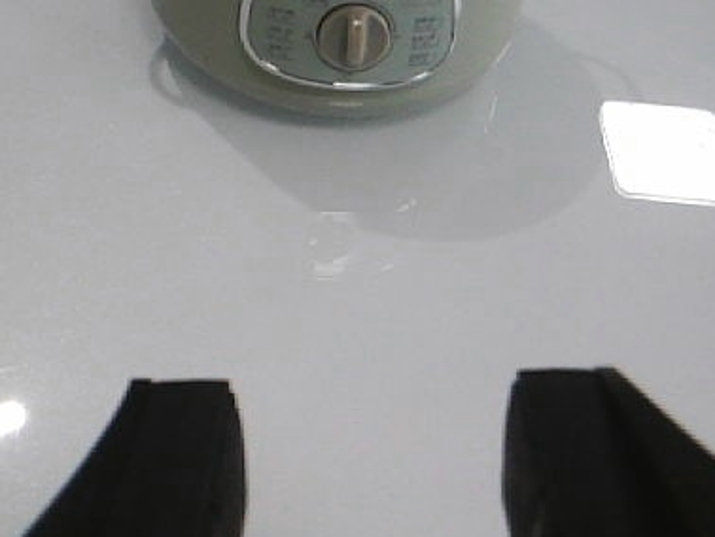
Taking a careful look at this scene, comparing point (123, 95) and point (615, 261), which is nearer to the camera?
point (615, 261)

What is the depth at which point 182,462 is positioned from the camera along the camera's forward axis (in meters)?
0.097

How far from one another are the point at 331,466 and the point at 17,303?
0.581ft

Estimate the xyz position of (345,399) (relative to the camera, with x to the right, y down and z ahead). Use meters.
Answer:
(-0.006, 0.063, 0.457)

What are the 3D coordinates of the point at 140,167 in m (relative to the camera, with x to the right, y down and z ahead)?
(-0.126, -0.059, 0.538)

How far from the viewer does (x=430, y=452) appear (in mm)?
445

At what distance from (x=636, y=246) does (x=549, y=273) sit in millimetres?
61

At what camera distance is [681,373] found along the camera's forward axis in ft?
1.614

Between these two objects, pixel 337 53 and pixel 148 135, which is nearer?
pixel 337 53

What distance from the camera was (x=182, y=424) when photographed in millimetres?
104

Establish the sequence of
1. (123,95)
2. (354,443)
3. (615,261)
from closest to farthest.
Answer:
(354,443)
(615,261)
(123,95)

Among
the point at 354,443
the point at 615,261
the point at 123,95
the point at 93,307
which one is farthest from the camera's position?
the point at 123,95

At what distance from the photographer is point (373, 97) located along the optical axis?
0.538 meters

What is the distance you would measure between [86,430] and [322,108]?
0.747ft

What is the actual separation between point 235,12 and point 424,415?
239 millimetres

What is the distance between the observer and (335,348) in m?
0.475

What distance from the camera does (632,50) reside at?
0.668 meters

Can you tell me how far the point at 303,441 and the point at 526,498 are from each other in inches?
13.71

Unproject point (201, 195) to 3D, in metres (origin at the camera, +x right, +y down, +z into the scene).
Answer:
(-0.089, -0.042, 0.530)

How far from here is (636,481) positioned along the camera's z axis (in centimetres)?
9.3

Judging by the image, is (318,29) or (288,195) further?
(288,195)

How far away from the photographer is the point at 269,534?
412 mm

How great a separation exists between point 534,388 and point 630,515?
23 millimetres
